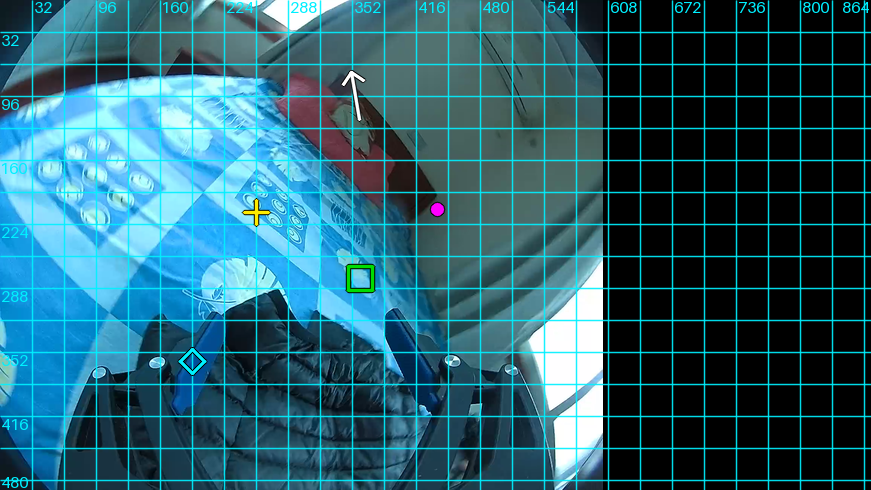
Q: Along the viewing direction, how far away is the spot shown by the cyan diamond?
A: 72mm, roughly.
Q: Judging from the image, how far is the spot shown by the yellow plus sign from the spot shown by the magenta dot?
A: roughly 1570mm
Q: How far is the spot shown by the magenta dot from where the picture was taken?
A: 1490mm.
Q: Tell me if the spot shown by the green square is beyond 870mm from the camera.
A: No
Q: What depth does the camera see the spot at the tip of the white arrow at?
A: 1110mm or so.
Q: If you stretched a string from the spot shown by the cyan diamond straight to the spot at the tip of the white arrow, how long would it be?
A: That's roughly 1608mm.
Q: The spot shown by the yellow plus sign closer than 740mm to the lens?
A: Yes
